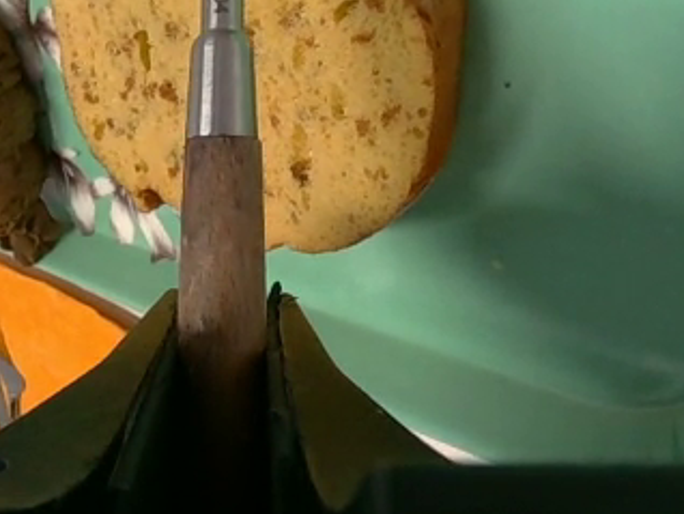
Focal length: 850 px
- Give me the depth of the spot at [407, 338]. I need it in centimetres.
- 20.7 cm
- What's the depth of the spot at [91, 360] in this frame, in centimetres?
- 32.3 cm
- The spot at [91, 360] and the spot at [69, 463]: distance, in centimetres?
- 26.1 cm
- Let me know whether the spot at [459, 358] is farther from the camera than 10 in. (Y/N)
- N
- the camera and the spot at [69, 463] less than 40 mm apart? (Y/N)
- N
